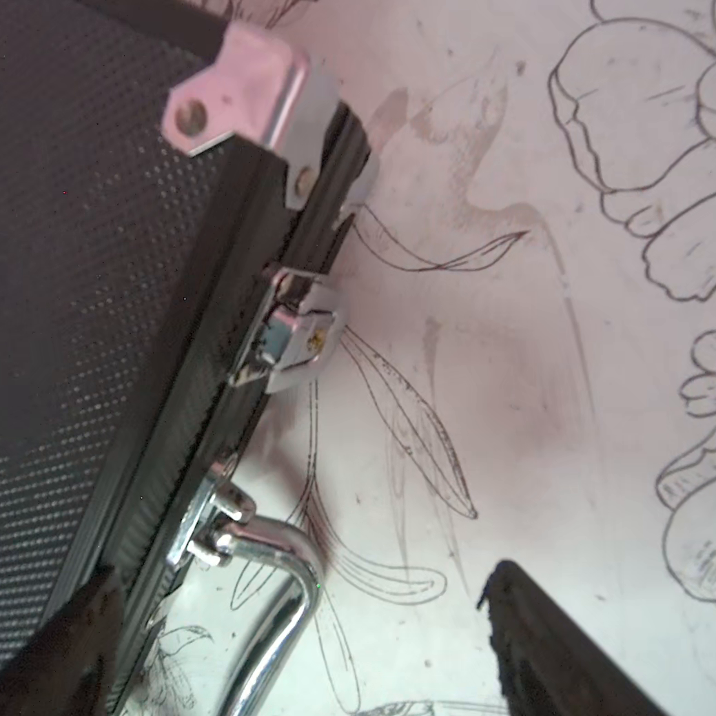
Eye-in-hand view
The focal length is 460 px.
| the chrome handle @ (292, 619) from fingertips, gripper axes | left: 5 mm, down: 50 mm and forward: 27 mm |
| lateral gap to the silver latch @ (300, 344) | left: 2 mm |
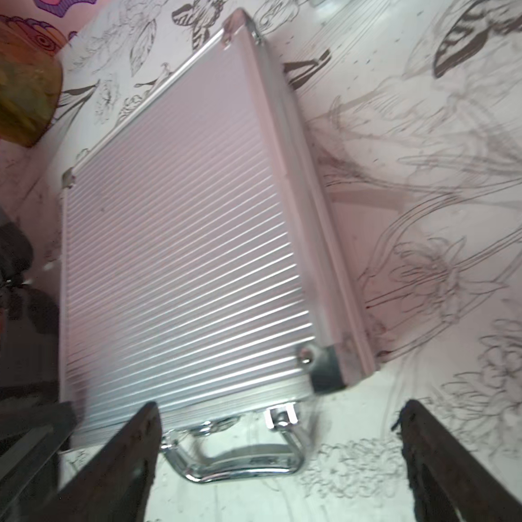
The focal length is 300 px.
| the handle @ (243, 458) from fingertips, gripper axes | left: 24 mm, down: 115 mm and forward: 56 mm |
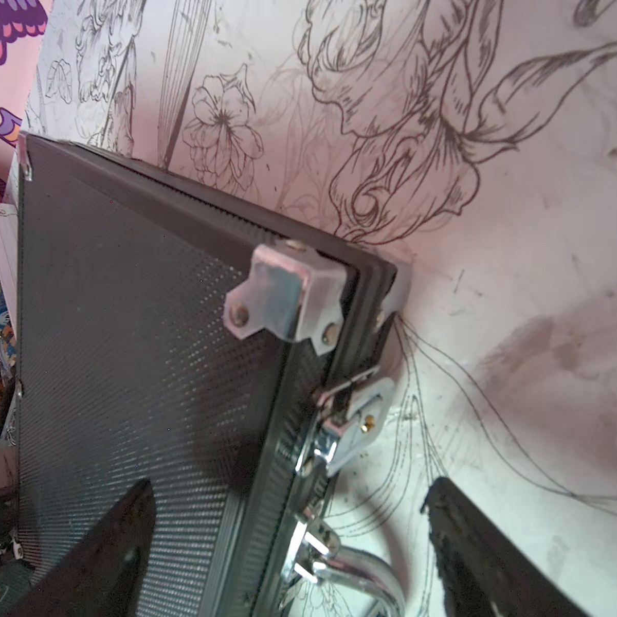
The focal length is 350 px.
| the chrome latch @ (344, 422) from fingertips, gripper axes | right: 14 mm, up: 17 mm and forward: 10 mm |
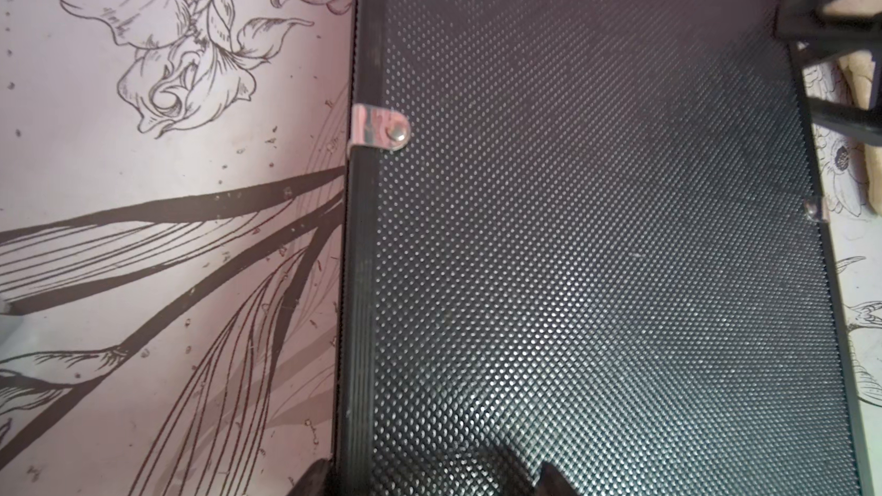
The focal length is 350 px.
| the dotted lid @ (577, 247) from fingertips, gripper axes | right: 45 mm, up: 46 mm and forward: 43 mm |
